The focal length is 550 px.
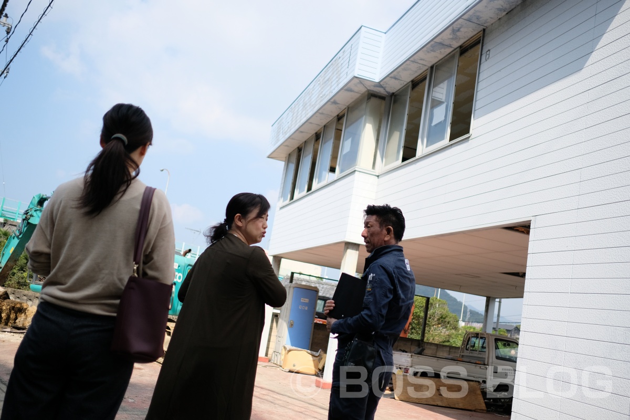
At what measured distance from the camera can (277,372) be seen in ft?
44.0

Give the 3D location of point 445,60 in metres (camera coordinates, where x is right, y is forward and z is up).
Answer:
(2.31, 9.67, 2.63)

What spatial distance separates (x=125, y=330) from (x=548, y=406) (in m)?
5.09

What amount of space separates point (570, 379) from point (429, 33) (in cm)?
601

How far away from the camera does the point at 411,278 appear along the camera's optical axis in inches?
139

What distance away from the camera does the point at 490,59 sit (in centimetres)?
834

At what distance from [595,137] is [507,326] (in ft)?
125

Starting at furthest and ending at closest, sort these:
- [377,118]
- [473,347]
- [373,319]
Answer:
[473,347], [377,118], [373,319]

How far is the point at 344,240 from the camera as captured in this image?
36.8 feet

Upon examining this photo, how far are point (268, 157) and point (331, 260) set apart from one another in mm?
4228

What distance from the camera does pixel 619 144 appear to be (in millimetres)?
5531

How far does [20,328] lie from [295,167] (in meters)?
8.29

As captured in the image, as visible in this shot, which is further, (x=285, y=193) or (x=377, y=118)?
(x=285, y=193)

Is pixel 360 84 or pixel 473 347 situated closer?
pixel 360 84

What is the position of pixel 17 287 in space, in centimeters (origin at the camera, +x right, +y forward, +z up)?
(-1138, 2098, -296)

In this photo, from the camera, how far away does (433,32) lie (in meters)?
9.09

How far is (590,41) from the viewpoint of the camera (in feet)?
20.6

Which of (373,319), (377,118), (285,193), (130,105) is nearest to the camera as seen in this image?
(130,105)

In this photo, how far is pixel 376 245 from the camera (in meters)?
3.68

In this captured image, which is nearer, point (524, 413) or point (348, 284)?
point (348, 284)

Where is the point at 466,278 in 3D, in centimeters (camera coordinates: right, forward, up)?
(416, 1505, -188)

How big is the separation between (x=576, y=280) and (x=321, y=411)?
420 cm

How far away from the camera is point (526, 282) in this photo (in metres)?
6.33
